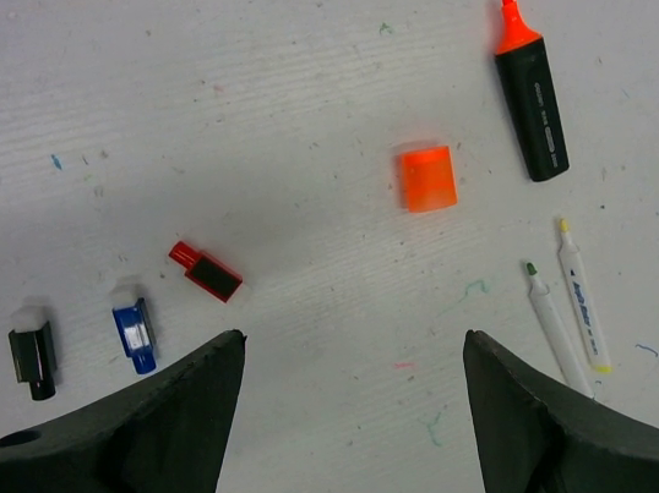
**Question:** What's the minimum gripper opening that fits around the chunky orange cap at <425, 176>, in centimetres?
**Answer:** Approximately 2.5 centimetres.

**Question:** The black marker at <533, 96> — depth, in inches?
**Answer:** Approximately 9.8 inches.

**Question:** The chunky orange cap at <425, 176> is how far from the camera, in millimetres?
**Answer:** Approximately 238 millimetres.

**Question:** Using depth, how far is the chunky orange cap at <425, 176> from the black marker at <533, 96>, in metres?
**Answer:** Approximately 0.073 metres.

